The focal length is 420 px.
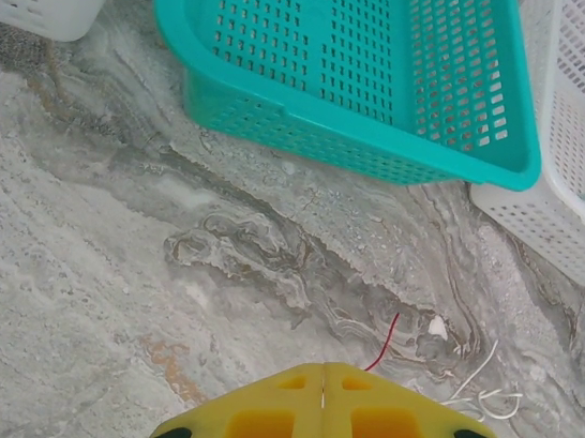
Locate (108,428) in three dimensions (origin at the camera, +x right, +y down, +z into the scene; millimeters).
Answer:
(-95, 108, 218)

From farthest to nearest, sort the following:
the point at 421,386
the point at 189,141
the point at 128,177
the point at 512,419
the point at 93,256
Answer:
the point at 512,419 → the point at 421,386 → the point at 189,141 → the point at 128,177 → the point at 93,256

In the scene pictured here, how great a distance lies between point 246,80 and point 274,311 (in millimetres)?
151

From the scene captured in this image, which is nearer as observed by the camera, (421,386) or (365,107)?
(421,386)

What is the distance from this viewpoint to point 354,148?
26.8 cm

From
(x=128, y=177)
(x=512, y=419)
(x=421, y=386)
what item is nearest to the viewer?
(x=128, y=177)

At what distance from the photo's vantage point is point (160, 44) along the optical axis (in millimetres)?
294

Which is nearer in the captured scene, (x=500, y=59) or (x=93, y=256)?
(x=93, y=256)

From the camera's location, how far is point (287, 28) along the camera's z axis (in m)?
0.35

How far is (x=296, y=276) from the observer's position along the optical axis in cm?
29.2

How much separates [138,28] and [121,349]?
208 mm

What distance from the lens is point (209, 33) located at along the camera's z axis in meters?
0.31

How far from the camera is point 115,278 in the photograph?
9.44 inches

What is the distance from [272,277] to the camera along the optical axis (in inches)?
11.17

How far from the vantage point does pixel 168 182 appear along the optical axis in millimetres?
270

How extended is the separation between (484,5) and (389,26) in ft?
0.31

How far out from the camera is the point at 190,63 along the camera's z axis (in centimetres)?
17.8

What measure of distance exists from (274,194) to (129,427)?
168mm

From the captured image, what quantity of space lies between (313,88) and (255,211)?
0.393 feet

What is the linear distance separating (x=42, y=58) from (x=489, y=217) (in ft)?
1.27

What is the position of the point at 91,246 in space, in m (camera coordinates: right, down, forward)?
(-0.112, 0.016, 0.239)

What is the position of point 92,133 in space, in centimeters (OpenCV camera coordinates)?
(-11.9, -5.1, 25.7)
